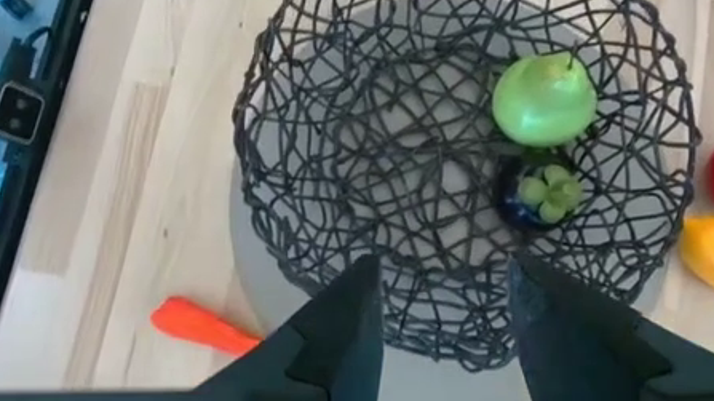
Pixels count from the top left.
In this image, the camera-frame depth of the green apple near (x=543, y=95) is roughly 37.3 cm.
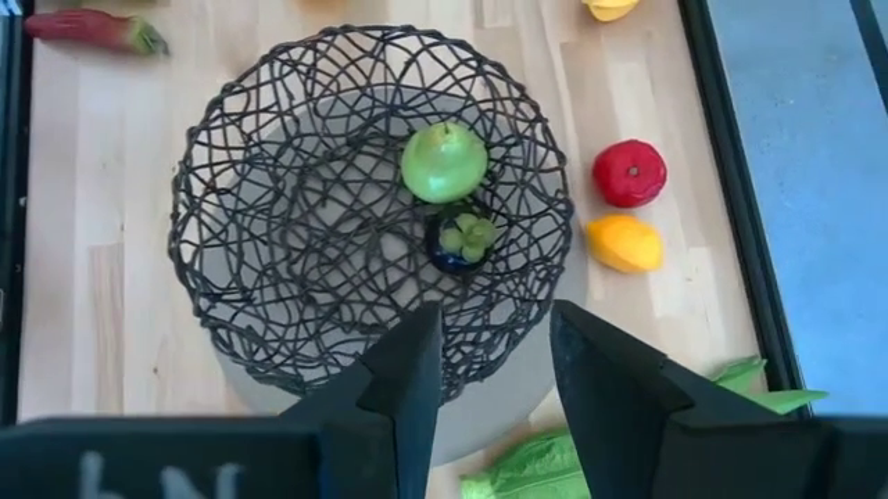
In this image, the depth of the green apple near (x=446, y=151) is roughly 37.5 cm.
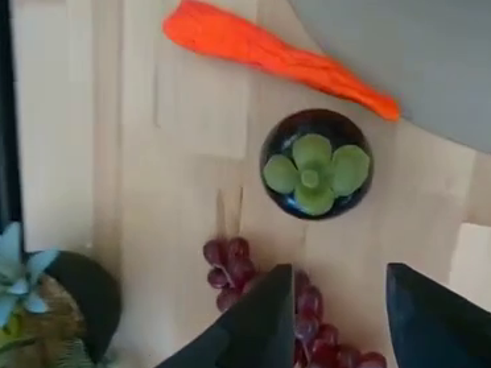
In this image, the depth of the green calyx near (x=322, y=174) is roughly 21.6 cm.
